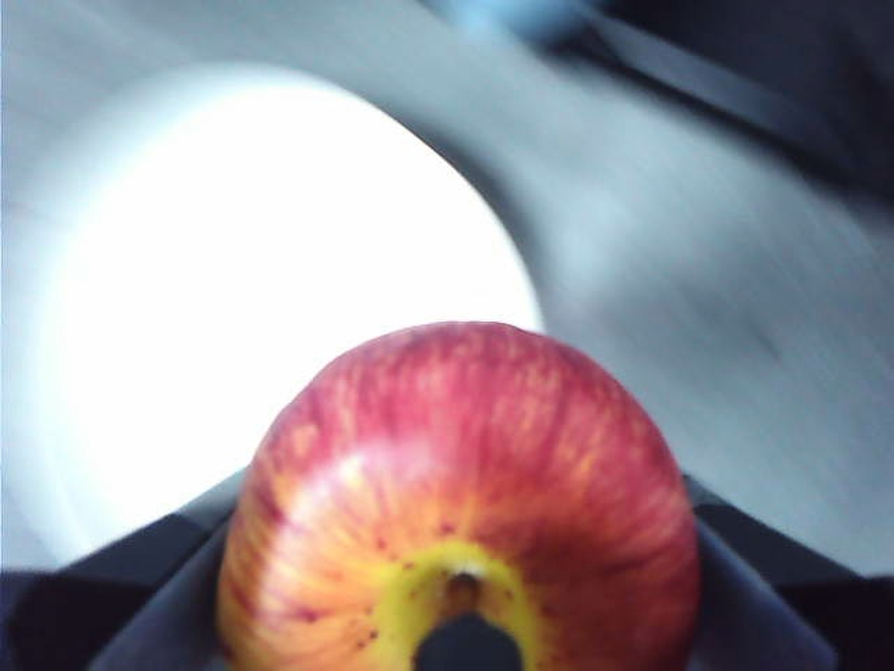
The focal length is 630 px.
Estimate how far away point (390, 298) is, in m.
0.25
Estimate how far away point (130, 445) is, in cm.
25.1
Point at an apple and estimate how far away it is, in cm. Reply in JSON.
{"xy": [461, 469], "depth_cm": 7.1}
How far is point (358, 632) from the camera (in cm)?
7.3
